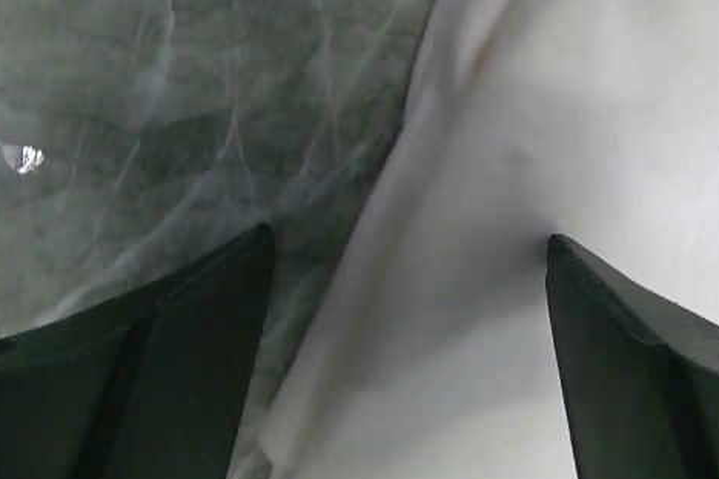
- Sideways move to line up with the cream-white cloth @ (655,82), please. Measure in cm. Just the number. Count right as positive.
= 6.5
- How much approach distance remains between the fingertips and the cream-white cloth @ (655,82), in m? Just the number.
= 0.040
